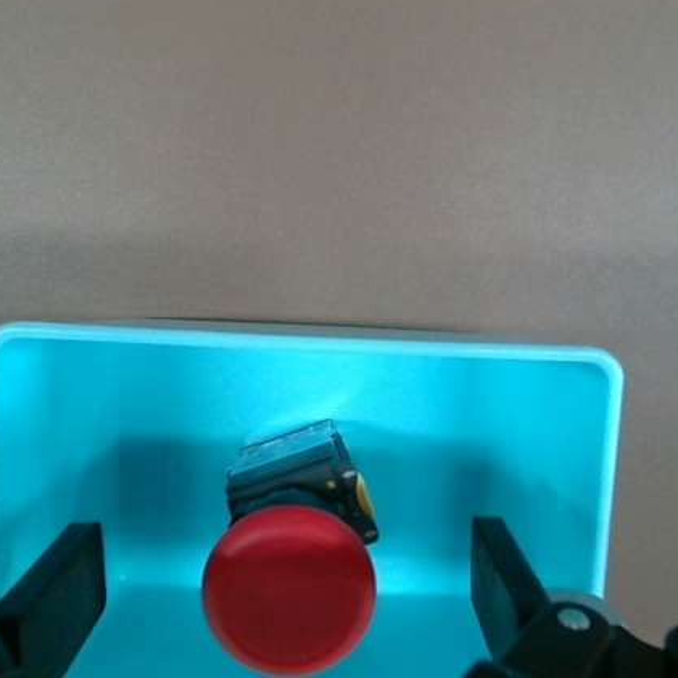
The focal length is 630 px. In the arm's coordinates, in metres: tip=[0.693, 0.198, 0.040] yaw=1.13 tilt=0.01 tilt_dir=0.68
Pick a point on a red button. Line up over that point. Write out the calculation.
Red button: pixel (289, 588)
Going straight down, the gripper lands at: (291, 534)
Gap right in the picture ≈ 0.001 m
Gap up in the picture ≈ 0.002 m
Picture right, in the arm's axes = (cos(yaw), sin(yaw)) = (cos(1.13), sin(1.13)) = (0.427, 0.904)
Picture up, in the arm's axes = (-sin(yaw), cos(yaw)) = (-0.904, 0.427)
Move = gap right × picture right + gap up × picture up = 0.001 × (0.427, 0.904) + 0.002 × (-0.904, 0.427) = (-0.001, 0.002) m
Goal = tip + move = (0.693, 0.198) + (-0.001, 0.002) = (0.692, 0.200) m
Length of the move = √((-0.001)² + 0.002²) = 0.002 m
Lined up before moving (within 0.02 m)? 0.002 < 0.02, so yes
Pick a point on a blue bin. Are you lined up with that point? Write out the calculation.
Blue bin: pixel (292, 372)
Going straight down, the gripper lands at: (291, 534)
Gap right in the picture ≈ -0.001 m
Gap up in the picture ≈ 0.034 m
Picture right, in the arm's axes = (cos(yaw), sin(yaw)) = (cos(1.13), sin(1.13)) = (0.427, 0.904)
Picture up, in the arm's axes = (-sin(yaw), cos(yaw)) = (-0.904, 0.427)
Move = gap right × picture right + gap up × picture up = -0.001 × (0.427, 0.904) + 0.034 × (-0.904, 0.427) = (-0.031, 0.014) m
Goal = tip + move = (0.693, 0.198) + (-0.031, 0.014) = (0.662, 0.212) m
Length of the move = √((-0.031)² + 0.014²) = 0.034 m
Lined up (within 0.02 m)? 0.034 ≥ 0.02, so no
